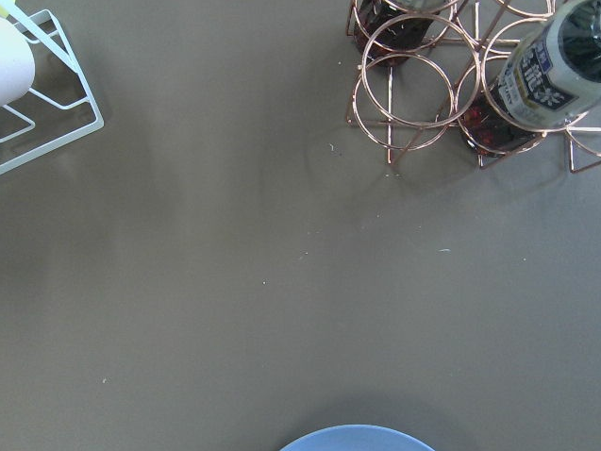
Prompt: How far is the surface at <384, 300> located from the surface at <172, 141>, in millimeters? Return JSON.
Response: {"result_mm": 256}

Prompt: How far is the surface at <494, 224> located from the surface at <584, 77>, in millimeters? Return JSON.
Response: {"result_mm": 186}

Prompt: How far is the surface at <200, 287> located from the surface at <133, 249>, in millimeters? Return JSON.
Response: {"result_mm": 73}

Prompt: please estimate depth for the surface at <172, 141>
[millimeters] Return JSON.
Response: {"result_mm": 430}

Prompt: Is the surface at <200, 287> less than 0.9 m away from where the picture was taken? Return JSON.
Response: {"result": true}

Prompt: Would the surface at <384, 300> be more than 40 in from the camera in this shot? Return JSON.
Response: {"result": false}

